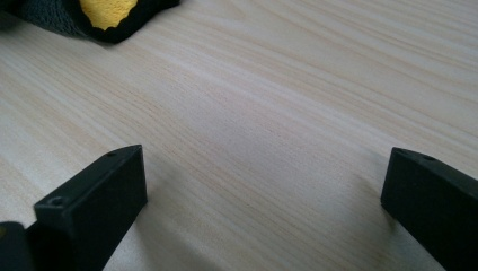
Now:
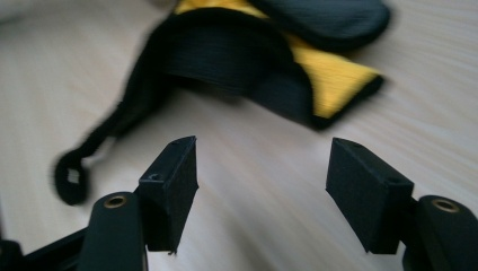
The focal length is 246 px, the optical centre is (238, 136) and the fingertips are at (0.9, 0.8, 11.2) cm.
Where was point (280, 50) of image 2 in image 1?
out of view
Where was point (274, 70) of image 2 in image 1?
out of view
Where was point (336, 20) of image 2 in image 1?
out of view
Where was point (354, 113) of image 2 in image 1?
[158, 19]
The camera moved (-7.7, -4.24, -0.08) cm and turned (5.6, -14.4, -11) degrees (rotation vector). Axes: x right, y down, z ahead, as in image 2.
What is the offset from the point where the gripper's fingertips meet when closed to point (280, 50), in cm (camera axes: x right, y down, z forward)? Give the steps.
Match in image 1: out of view, so can't triangulate
Estimated depth ~ 15.9 cm
Right of the camera = (x - centre x) * depth / focal length = (280 - 238) * 15.9 / 246 = 2.7 cm
Down from the camera = (y - centre y) * depth / focal length = (50 - 136) * 15.9 / 246 = -5.6 cm
From the fingertips = (right, down, depth) - fingertips = (2.7, -5.6, 15.9) - (0.9, 0.8, 11.2) = (1.8, -6.4, 4.7) cm
Between the fingers? no
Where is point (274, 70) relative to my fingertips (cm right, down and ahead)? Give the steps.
Match in image 1: out of view, so can't triangulate
Estimated depth ~ 17.1 cm
Right of the camera = (x - centre x) * depth / focal length = (274 - 238) * 17.1 / 246 = 2.5 cm
Down from the camera = (y - centre y) * depth / focal length = (70 - 136) * 17.1 / 246 = -4.6 cm
From the fingertips = (right, down, depth) - fingertips = (2.5, -4.6, 17.1) - (0.9, 0.8, 11.2) = (1.6, -5.4, 5.9) cm
Between the fingers? no
